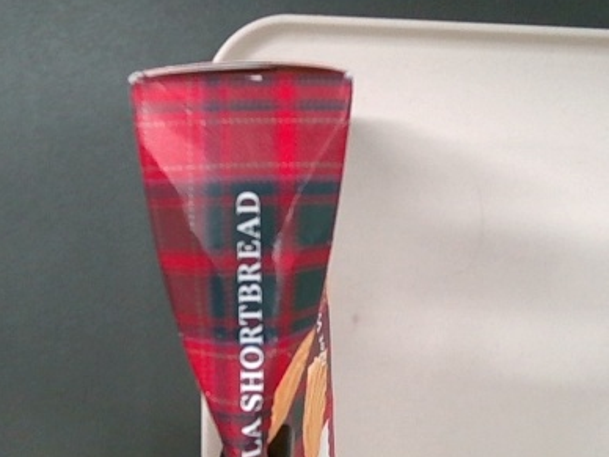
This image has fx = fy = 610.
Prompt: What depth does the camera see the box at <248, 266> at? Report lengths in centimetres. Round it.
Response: about 11cm

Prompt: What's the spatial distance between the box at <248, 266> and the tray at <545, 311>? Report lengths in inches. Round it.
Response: about 8in

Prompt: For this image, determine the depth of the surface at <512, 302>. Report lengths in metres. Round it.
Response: about 0.28m

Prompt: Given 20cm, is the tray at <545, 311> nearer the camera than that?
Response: no

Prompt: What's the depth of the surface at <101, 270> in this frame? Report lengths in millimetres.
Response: about 276mm

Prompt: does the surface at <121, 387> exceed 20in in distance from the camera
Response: no

